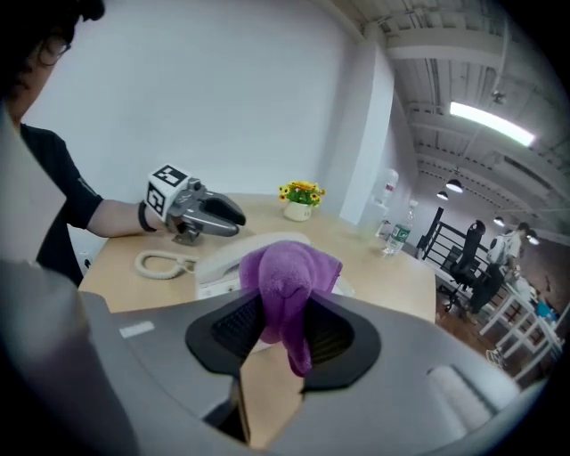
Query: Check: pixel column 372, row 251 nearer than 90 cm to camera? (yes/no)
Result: Yes.
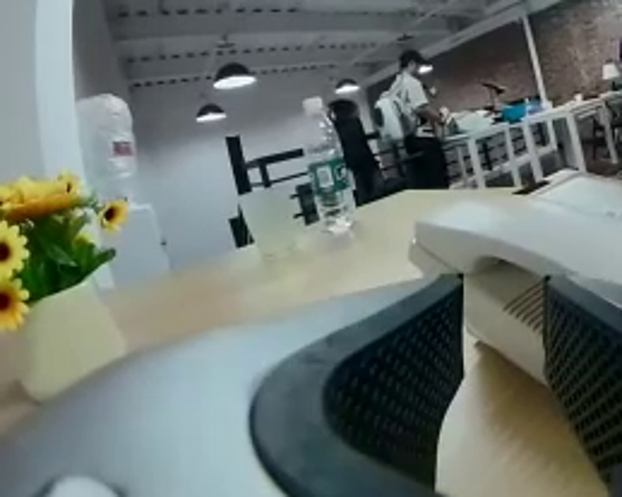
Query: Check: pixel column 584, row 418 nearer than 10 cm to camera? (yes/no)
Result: Yes.
